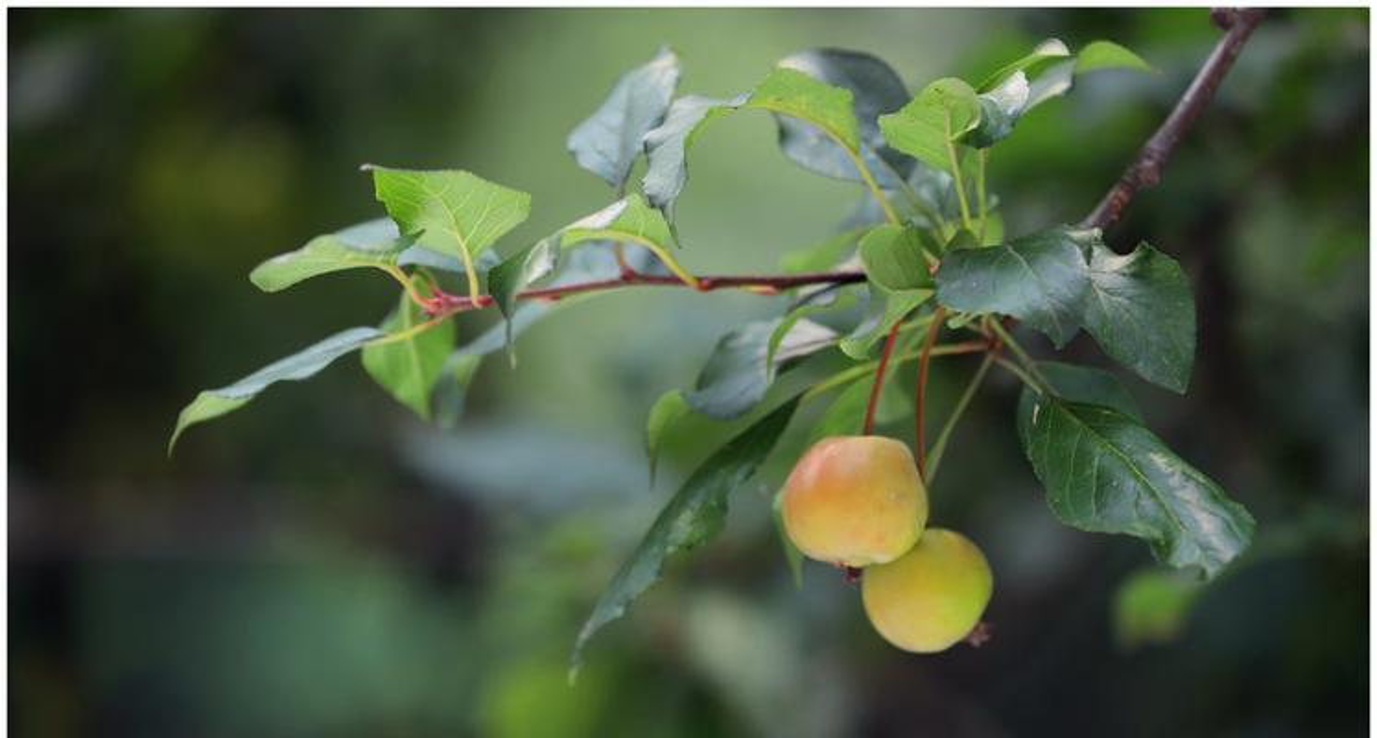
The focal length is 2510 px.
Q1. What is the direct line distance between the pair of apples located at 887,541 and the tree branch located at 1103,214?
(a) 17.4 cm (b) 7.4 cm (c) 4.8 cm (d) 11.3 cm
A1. (b)

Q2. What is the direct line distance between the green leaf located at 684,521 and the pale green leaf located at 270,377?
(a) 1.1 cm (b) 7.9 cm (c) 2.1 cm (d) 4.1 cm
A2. (b)

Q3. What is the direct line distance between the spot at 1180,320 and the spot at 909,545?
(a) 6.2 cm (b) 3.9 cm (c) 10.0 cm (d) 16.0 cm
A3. (a)

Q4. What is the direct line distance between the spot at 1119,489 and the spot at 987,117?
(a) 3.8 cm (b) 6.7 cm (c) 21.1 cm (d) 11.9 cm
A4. (b)

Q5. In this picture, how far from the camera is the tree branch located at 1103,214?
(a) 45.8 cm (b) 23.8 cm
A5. (a)

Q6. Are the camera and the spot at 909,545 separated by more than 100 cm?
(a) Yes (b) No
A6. (b)

